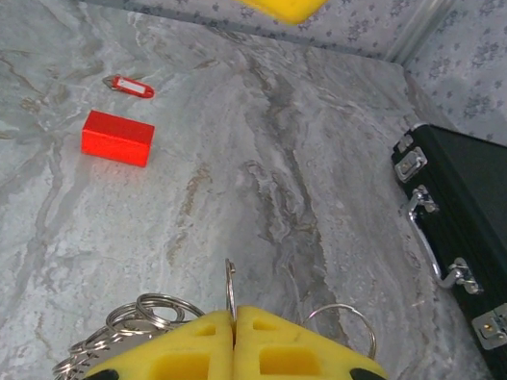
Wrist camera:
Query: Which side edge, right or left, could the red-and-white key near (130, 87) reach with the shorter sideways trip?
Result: left
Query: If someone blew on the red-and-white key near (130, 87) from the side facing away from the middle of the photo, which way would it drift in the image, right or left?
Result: right
